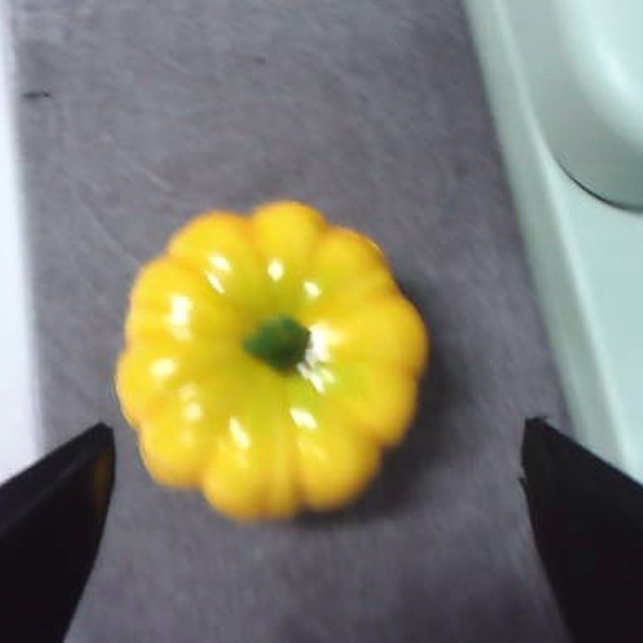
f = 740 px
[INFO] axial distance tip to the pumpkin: 4.8 cm
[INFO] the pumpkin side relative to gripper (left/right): left
